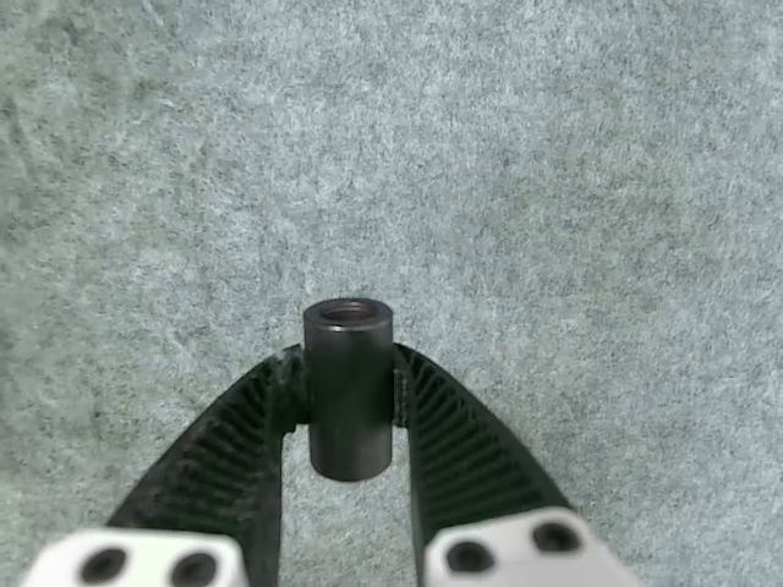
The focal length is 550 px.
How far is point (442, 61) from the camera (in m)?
0.20
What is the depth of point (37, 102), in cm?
18.3
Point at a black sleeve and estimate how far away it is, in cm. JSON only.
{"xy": [349, 410], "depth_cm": 12.6}
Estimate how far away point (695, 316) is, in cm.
23.6
